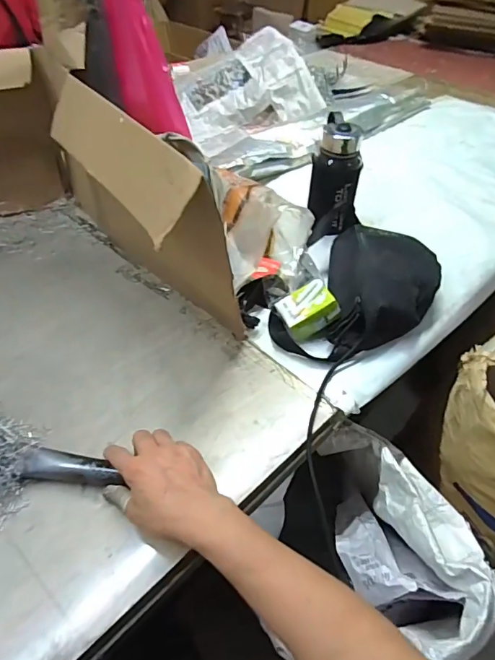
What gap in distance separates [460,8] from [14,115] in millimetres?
1645

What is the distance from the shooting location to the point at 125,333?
0.648m

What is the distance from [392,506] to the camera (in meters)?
0.576

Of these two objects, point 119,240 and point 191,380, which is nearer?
point 191,380

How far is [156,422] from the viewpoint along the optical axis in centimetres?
52.9

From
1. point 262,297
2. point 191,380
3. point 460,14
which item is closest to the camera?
point 191,380

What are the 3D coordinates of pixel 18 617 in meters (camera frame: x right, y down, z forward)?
(-0.203, 0.255, 0.392)

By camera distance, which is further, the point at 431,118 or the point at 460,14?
the point at 460,14

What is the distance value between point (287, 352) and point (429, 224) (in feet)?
1.472

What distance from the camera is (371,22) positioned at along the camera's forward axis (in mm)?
1739

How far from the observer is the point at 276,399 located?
1.799 ft

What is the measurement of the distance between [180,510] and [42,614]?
0.505ft

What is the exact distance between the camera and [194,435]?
511 millimetres

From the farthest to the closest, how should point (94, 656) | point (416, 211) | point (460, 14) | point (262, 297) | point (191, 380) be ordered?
point (460, 14) → point (416, 211) → point (262, 297) → point (191, 380) → point (94, 656)

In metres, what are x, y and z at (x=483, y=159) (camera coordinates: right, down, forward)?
(0.562, -0.404, 1.052)

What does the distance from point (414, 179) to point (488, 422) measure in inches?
23.69

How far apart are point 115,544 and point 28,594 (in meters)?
0.083

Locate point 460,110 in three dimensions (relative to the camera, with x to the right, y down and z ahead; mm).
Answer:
(613, -632, 1275)

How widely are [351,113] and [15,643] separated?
116.4cm

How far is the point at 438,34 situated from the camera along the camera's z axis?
1.737 meters

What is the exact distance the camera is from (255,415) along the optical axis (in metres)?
0.535

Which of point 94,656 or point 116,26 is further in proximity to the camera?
point 116,26

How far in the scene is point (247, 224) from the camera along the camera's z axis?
0.670m
